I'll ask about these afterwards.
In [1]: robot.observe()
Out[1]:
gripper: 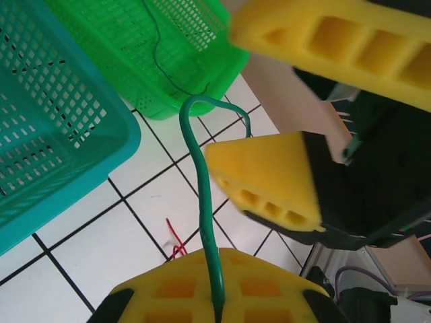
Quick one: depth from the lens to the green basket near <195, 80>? Approx. 0.49 m.
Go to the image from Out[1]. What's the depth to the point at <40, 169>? Approx. 0.29 m.
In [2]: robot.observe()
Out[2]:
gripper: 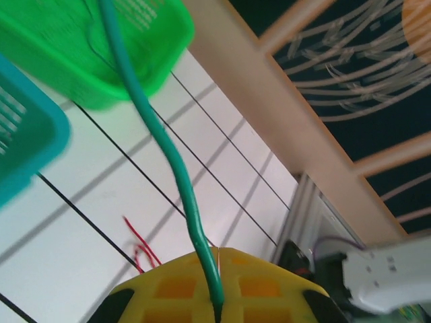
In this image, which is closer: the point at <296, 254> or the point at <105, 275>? The point at <105, 275>.
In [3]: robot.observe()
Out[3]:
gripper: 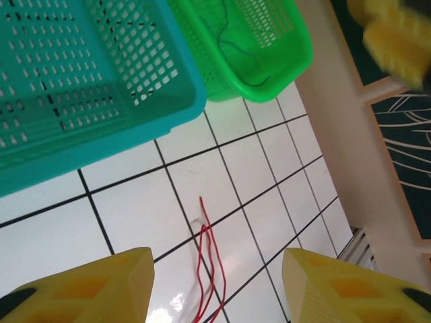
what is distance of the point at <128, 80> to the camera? Approx. 0.31 m.
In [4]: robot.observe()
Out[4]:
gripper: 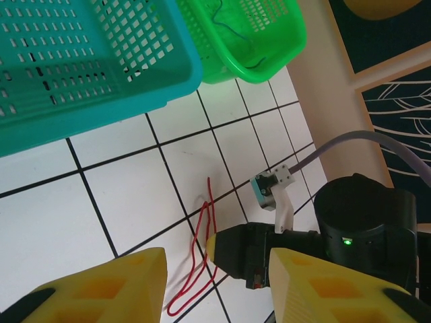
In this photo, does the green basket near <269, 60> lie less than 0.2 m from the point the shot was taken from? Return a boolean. False
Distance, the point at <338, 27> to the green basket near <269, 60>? Approx. 0.28 m.
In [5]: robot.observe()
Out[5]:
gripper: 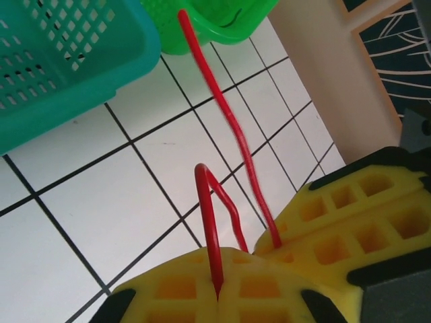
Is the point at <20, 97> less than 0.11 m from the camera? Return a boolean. False
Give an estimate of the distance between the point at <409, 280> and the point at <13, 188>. Approx. 0.25 m.
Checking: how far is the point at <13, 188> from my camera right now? Approx. 0.21 m.
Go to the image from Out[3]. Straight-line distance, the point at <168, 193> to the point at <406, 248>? Approx. 0.57 m.
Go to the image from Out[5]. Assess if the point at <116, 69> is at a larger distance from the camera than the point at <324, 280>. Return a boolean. True
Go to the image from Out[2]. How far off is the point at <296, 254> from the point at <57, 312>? Approx. 0.40 m.
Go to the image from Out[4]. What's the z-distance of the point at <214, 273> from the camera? Approx. 0.35 m.
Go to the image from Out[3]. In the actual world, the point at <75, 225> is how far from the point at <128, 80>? Approx. 0.17 m.
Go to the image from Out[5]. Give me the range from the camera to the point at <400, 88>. Approx. 0.49 m.
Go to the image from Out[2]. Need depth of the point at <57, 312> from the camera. Approx. 0.26 m.
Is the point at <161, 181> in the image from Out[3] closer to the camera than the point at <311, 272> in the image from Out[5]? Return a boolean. False
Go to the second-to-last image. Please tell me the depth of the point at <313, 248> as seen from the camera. Approx. 0.25 m.
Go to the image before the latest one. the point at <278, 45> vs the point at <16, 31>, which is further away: The point at <278, 45>.
